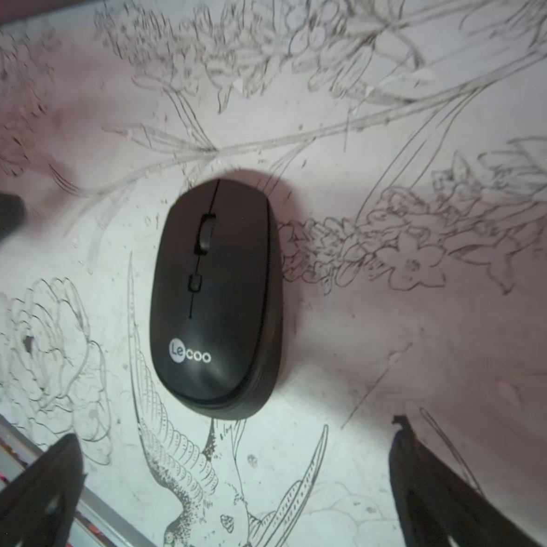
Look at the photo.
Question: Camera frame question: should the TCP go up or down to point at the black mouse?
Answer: up

